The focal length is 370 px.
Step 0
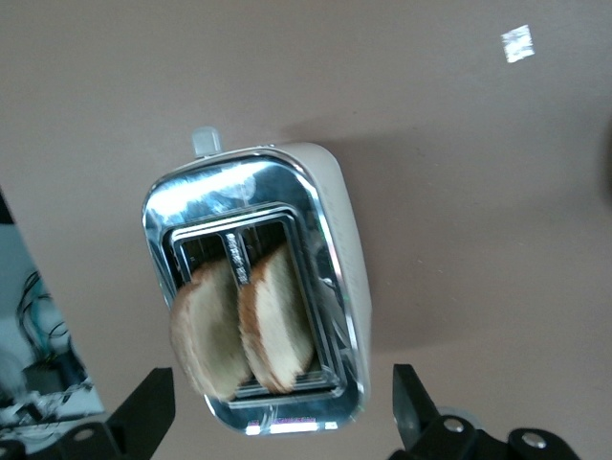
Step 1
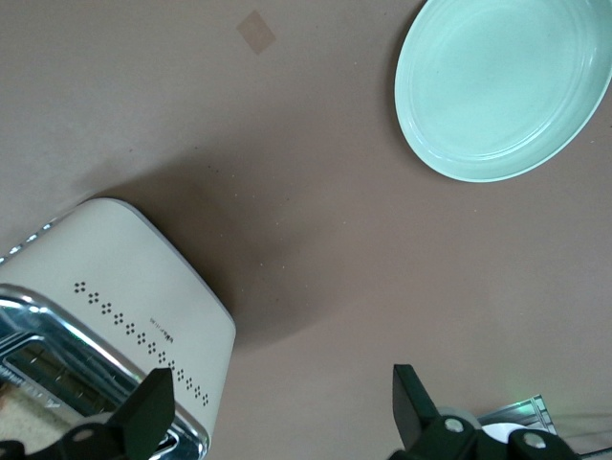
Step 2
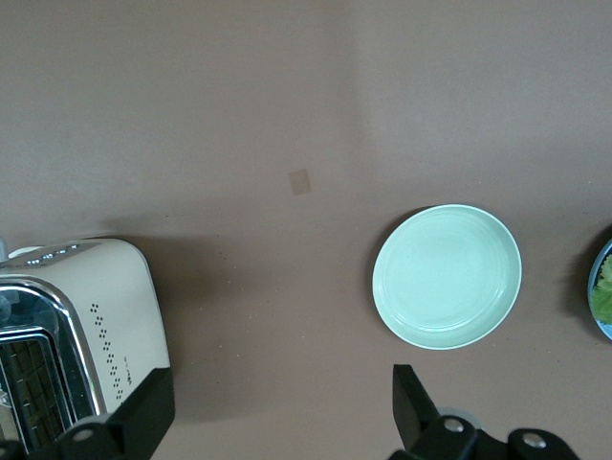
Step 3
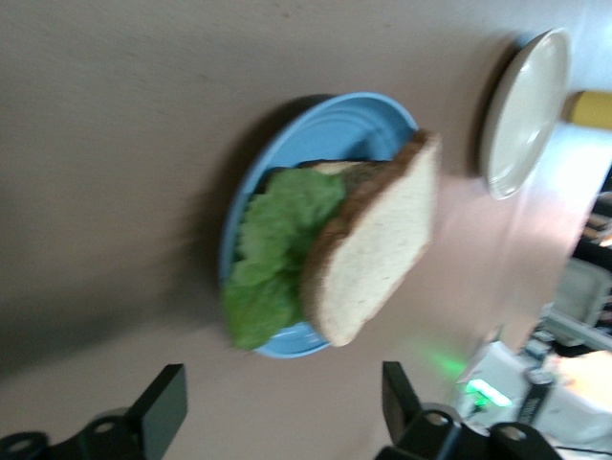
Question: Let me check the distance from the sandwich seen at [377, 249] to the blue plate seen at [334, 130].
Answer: 0.086 metres

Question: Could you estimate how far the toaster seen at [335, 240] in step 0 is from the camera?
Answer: 0.278 metres

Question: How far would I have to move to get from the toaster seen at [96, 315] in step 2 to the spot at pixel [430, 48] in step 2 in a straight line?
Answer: 0.471 metres

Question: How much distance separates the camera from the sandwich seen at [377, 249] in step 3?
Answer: 0.236 metres

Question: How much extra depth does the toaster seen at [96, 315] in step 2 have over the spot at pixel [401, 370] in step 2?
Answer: 0.201 metres

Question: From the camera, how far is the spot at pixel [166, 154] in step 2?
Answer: 0.461 metres

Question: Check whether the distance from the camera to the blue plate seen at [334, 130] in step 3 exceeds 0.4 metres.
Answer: no

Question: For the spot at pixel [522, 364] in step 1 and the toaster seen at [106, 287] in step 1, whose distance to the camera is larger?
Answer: the spot at pixel [522, 364] in step 1

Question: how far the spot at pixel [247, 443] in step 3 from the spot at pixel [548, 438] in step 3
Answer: 0.768 metres

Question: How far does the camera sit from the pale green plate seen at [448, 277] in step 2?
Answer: 0.501 metres

